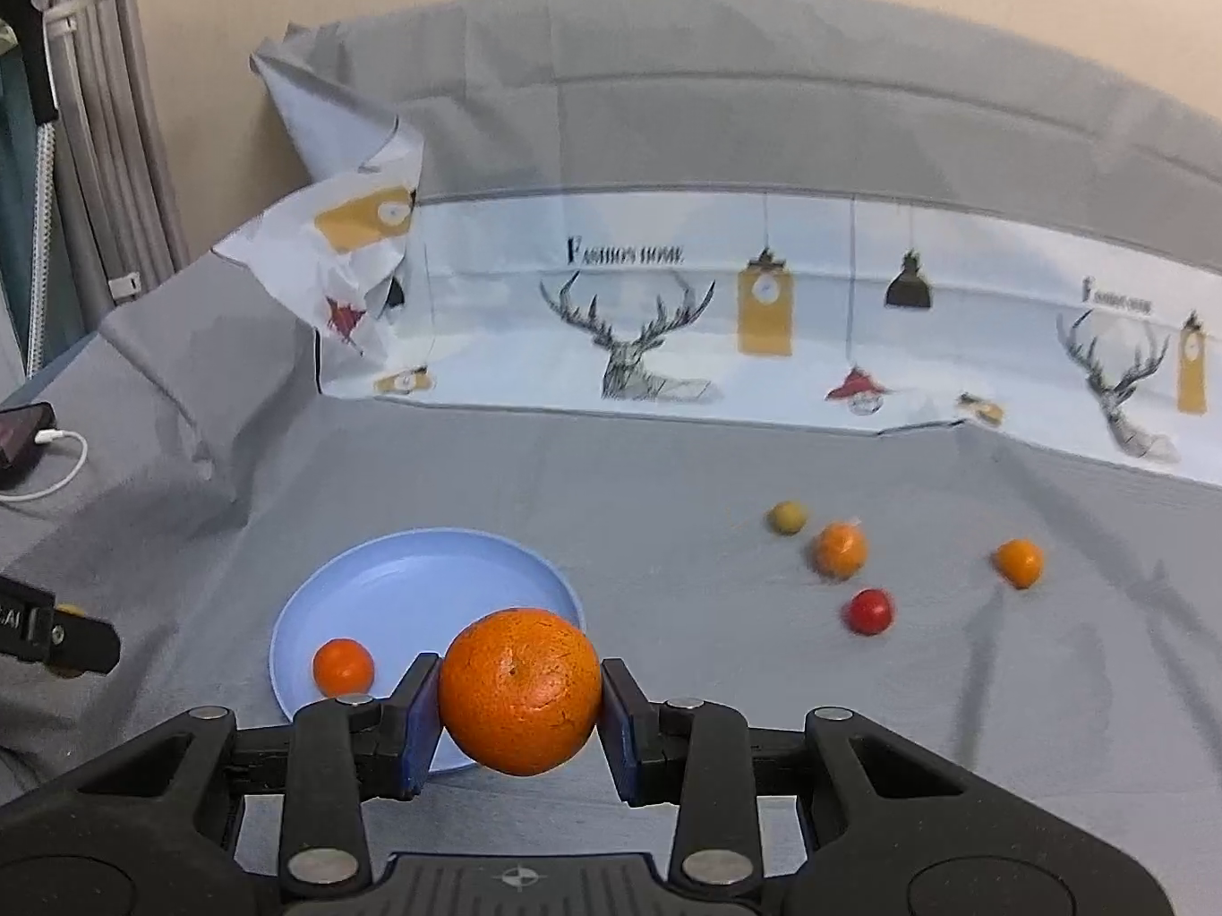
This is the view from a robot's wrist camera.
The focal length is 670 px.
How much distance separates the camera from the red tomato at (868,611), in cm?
Approx. 39.8 centimeters.
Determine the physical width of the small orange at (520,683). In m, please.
Approx. 0.030 meters.
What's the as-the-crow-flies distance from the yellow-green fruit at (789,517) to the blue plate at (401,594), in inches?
Approx. 11.4 inches.
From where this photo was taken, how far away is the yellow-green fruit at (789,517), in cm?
Approx. 47.9 centimeters.
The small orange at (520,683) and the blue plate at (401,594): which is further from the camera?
The blue plate.
